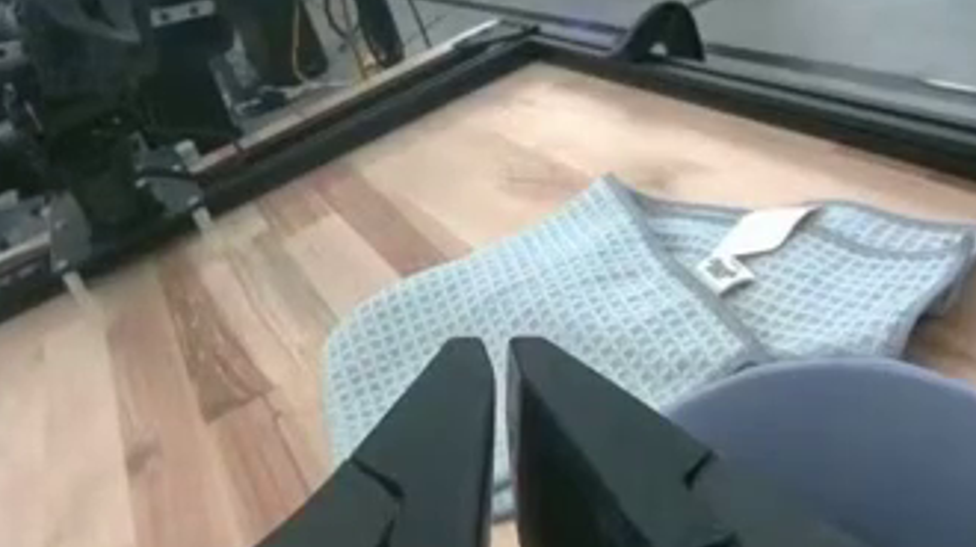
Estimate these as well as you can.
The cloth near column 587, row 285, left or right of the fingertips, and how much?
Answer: 7.2 centimeters right
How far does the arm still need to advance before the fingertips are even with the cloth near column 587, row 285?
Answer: 29.7 centimeters
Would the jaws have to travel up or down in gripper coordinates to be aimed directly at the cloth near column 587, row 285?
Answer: down
